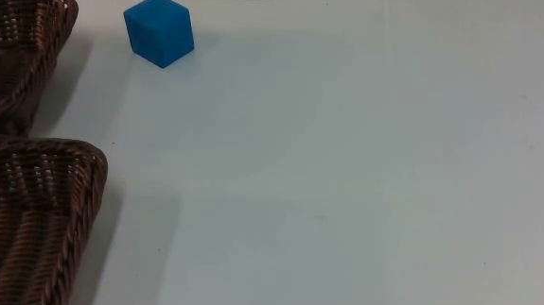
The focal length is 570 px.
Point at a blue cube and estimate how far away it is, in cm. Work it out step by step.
Pixel: (160, 29)
Edges: (130, 45), (189, 16)
Apparent size = √((189 - 130)² + (45 - 16)²) = 66 px
Real size ≈ 7.4 cm
Distance from the camera = focal length × real size / apparent size = 570 × 7.4 / 66 = 63.9 cm
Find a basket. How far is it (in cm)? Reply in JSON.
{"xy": [46, 182], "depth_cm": 47.1}
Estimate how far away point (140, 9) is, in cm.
60.9
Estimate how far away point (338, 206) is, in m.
0.503
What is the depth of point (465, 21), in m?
0.688
